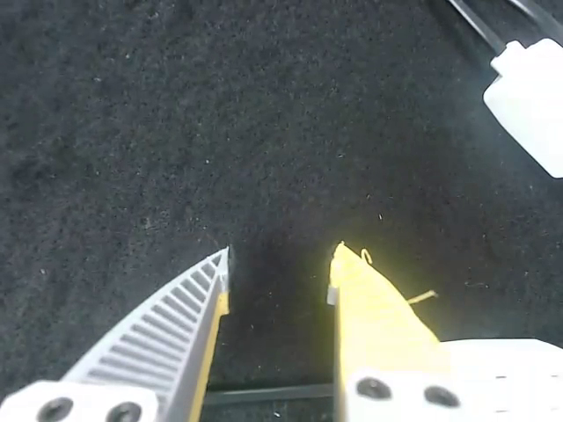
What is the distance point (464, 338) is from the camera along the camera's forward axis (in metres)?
0.158

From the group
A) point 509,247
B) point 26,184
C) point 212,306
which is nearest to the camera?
point 212,306

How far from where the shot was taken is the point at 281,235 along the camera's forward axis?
0.479 feet

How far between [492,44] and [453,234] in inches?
3.06

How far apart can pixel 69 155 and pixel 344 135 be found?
0.096 metres

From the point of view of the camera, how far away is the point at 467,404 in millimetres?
73

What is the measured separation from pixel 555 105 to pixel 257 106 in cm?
10.7

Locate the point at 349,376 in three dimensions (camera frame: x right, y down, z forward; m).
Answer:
(0.015, 0.033, 0.078)

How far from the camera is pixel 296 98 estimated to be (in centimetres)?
14.7

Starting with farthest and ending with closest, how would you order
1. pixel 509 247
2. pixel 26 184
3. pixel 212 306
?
pixel 509 247, pixel 26 184, pixel 212 306

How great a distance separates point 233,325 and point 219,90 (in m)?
0.084

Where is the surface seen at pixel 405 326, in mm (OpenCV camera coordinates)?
(32, 29, 96)

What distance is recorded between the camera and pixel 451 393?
75mm

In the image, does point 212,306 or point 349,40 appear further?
point 349,40

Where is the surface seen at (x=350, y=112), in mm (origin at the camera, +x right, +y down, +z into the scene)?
(30, -35, 151)

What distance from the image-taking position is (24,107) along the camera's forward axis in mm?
131

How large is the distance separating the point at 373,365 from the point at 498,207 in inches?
4.33

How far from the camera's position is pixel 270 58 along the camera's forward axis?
0.146 metres

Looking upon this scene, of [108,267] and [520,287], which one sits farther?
[520,287]

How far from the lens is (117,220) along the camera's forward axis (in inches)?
5.36

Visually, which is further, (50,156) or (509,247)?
(509,247)

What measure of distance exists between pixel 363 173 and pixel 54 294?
0.116 meters

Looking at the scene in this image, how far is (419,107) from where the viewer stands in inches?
6.13
